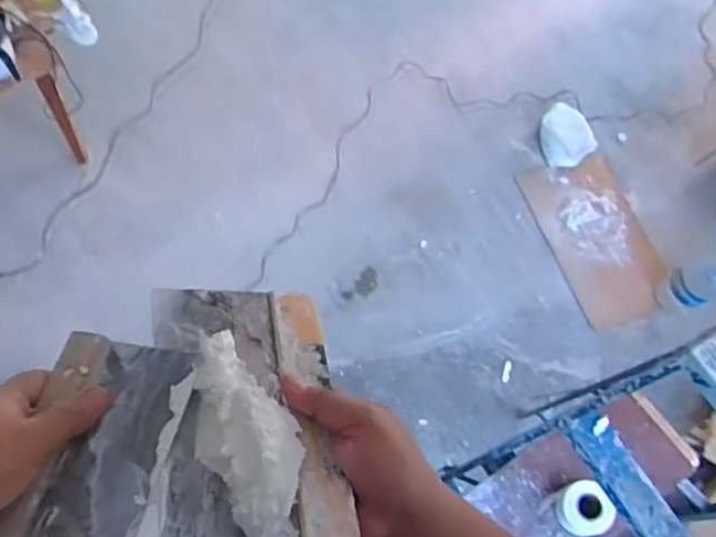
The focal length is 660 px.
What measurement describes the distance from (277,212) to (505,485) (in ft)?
5.094

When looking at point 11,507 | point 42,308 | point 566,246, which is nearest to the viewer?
point 11,507

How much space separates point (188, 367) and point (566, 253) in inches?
94.33

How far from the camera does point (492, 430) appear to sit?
7.465 feet

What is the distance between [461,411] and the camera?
2332 mm

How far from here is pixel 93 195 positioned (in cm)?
250.2

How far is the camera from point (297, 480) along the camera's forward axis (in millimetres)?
385

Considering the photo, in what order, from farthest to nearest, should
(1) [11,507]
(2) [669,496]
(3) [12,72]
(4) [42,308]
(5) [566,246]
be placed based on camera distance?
(5) [566,246], (4) [42,308], (3) [12,72], (2) [669,496], (1) [11,507]

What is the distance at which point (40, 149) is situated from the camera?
2395 millimetres

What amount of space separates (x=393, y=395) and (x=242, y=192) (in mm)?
997

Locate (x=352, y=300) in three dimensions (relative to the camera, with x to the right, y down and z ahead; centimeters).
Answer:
(-2.5, 12.6, 252.5)

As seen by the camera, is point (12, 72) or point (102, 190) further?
point (102, 190)

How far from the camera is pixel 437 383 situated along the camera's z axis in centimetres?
239.1

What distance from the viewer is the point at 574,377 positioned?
2349mm

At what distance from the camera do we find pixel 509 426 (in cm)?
226.6

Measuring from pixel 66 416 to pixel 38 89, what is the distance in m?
2.200

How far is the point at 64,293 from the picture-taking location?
242.4cm

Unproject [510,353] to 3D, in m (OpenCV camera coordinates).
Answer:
(0.553, 0.317, 2.452)

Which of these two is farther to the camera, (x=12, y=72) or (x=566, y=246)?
(x=566, y=246)

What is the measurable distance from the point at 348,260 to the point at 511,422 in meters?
0.851

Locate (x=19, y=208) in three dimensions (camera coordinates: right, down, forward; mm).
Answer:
(-1261, -221, 2383)

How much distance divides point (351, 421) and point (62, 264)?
232.8cm

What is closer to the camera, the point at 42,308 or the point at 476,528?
the point at 476,528
